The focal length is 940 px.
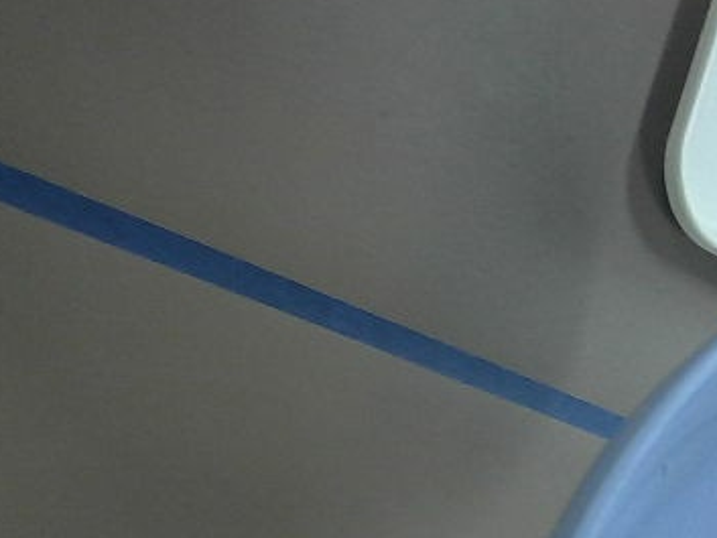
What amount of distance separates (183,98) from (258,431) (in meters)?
0.095

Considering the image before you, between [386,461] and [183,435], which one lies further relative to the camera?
[386,461]

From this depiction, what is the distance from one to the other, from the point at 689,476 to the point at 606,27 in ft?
0.614

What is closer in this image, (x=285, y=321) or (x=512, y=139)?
(x=285, y=321)

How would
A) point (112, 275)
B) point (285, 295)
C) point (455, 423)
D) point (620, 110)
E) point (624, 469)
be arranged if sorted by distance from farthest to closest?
1. point (620, 110)
2. point (455, 423)
3. point (285, 295)
4. point (112, 275)
5. point (624, 469)

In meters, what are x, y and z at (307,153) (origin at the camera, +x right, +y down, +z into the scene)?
(-0.014, -0.033, 0.275)

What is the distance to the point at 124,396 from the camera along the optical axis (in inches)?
10.06

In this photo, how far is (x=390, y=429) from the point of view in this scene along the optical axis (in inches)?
11.44

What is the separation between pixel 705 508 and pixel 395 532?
0.129 meters

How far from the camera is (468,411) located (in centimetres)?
30.2

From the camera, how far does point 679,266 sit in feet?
1.112

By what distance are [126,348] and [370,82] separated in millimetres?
104

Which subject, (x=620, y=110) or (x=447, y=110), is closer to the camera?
(x=447, y=110)

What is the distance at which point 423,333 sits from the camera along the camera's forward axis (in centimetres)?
29.5

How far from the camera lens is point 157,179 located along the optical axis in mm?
259

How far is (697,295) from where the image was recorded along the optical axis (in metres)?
0.344

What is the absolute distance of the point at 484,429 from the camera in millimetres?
305

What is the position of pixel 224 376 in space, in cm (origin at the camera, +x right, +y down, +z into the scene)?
(-3.8, 3.0, 26.8)

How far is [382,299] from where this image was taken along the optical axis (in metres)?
0.287

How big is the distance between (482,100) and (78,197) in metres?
0.126

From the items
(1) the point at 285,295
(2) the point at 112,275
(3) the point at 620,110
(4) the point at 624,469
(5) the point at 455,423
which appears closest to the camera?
(4) the point at 624,469

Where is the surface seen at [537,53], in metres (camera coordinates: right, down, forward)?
(0.057, -0.069, 0.307)

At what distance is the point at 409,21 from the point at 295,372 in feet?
0.359
